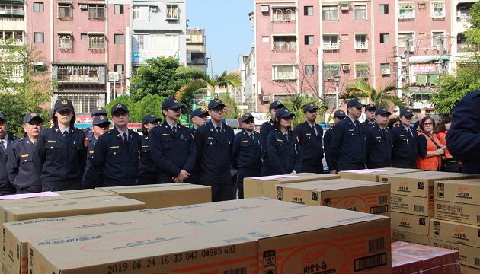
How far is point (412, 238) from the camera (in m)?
3.198
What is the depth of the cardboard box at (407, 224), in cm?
320.5
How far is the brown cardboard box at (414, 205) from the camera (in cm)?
318.0
